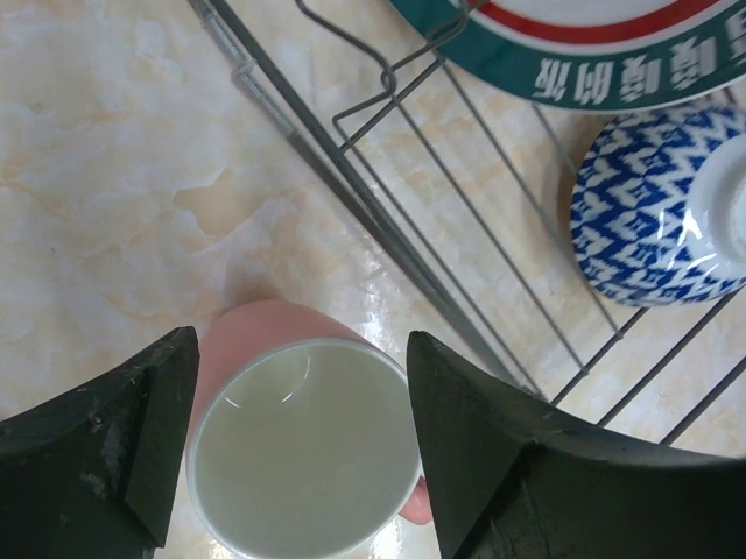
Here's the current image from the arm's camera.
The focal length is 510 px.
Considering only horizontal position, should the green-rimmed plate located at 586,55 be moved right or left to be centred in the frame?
Left

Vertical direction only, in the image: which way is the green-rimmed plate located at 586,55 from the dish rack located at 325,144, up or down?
Up

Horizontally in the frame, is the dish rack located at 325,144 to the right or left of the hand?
Right

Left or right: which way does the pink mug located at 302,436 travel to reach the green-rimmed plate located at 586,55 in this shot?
Right

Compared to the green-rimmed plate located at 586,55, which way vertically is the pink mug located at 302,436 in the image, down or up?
Down

